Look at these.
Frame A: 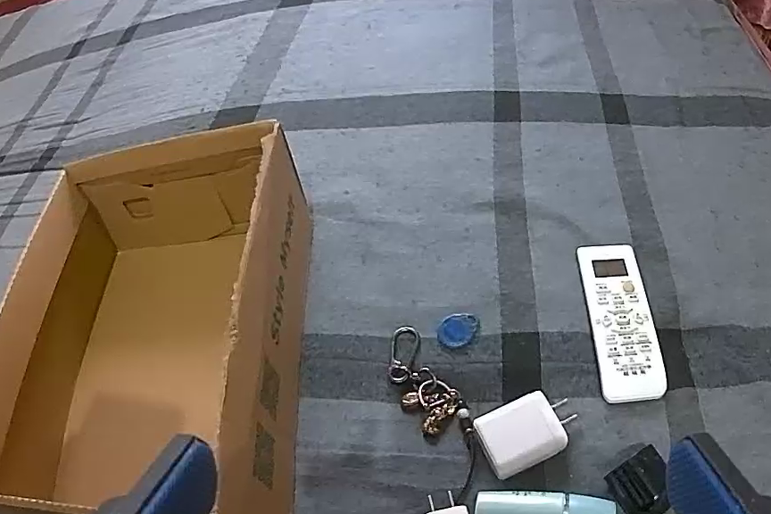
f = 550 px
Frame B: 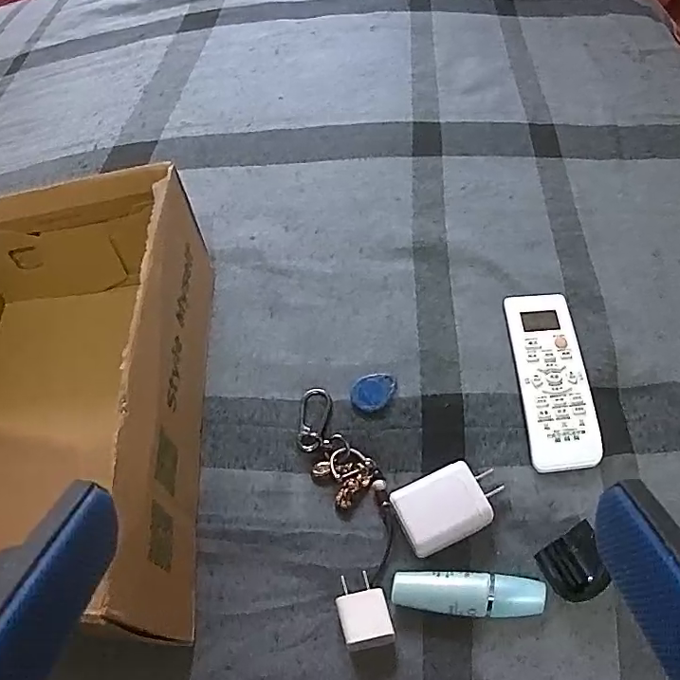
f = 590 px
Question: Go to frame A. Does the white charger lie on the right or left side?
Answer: Right.

